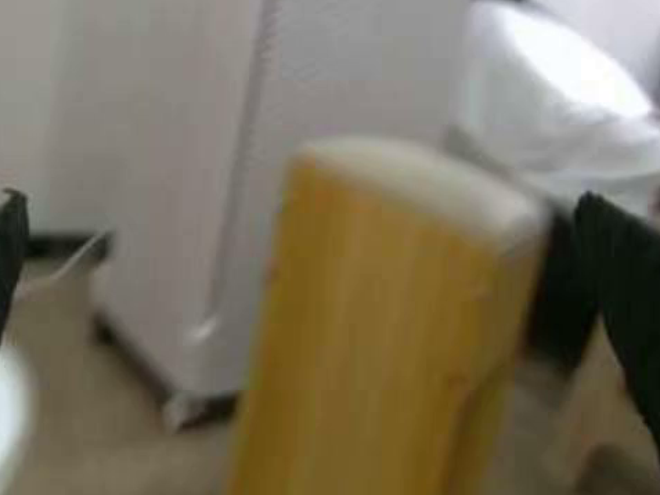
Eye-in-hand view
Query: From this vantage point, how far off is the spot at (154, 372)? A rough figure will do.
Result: 1156 mm
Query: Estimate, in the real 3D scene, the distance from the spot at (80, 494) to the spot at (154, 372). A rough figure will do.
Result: 330 mm
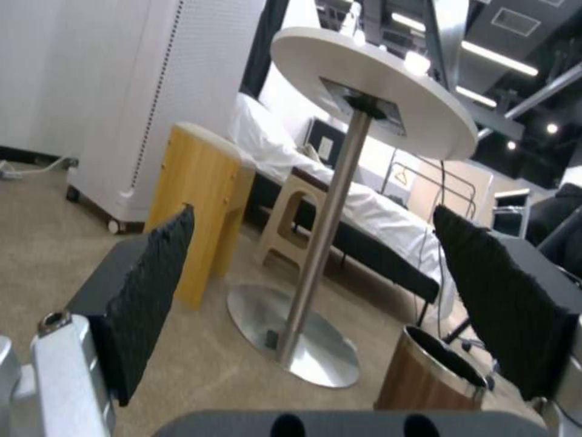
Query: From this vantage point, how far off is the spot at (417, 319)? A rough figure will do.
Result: 2174 mm
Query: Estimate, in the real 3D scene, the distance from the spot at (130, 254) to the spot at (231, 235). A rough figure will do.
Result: 1117 mm
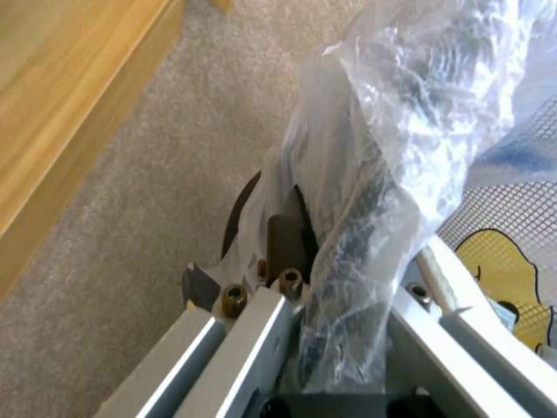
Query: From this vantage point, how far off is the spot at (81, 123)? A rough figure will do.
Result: 266 mm
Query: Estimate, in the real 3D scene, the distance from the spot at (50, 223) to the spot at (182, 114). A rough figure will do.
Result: 180 mm
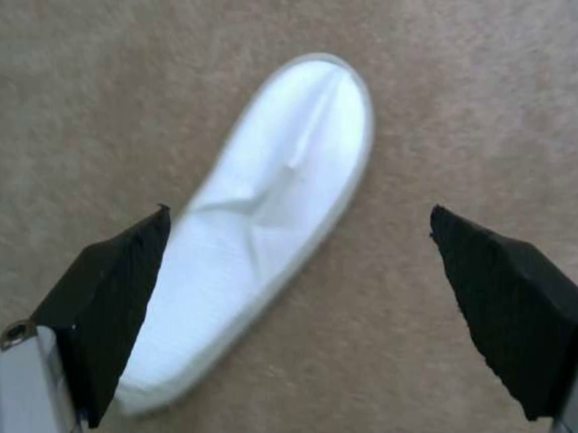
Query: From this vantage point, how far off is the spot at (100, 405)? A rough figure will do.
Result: 78 mm
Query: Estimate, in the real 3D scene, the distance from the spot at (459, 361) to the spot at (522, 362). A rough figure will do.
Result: 173 mm
